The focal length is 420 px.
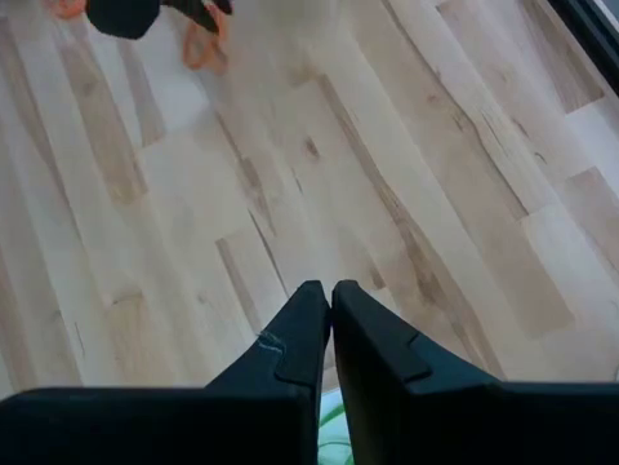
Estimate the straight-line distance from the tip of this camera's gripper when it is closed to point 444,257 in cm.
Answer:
30.3

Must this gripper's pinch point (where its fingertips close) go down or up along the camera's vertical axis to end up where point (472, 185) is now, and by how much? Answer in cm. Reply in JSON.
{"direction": "up", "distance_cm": 6.3}

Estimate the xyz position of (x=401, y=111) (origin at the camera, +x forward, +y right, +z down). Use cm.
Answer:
(41.9, 9.1, -12.0)

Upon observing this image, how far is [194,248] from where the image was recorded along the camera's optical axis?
16.41 inches

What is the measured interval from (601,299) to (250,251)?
0.316 metres

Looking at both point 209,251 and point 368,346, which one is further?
point 209,251

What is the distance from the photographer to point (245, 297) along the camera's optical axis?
402 mm

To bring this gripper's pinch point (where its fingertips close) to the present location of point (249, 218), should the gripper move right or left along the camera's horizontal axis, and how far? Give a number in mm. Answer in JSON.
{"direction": "left", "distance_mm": 67}

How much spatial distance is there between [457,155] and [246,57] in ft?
0.797

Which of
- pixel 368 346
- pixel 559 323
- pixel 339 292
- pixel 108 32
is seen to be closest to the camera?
pixel 368 346

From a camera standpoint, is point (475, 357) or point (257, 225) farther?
point (257, 225)

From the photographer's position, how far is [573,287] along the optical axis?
37.2 cm

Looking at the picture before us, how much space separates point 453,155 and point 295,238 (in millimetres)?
170

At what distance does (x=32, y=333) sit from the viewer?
1.375ft

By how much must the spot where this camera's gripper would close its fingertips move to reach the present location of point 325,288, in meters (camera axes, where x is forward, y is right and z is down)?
(0.276, 0.008, 0.033)

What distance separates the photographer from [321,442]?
0.363 metres

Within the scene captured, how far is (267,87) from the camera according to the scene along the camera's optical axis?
441mm

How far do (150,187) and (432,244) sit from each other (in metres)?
0.290

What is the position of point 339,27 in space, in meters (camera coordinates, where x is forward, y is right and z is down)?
(0.444, 0.032, -0.217)

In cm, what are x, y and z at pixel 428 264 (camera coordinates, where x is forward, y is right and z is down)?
(39.0, 10.9, 2.9)

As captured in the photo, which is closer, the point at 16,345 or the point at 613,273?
the point at 613,273

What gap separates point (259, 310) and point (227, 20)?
1.051ft

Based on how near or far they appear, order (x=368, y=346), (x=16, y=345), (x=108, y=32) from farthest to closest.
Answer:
(x=16, y=345) → (x=108, y=32) → (x=368, y=346)

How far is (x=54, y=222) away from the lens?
1.442ft

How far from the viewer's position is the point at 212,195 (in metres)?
0.425

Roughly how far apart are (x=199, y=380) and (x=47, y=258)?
21.1cm

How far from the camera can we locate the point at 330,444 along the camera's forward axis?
362 mm
